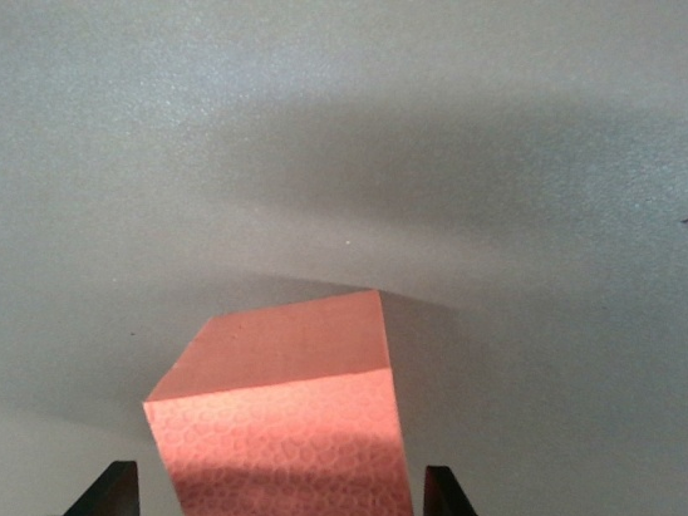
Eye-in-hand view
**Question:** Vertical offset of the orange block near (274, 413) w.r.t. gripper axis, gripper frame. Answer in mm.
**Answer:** up by 42 mm

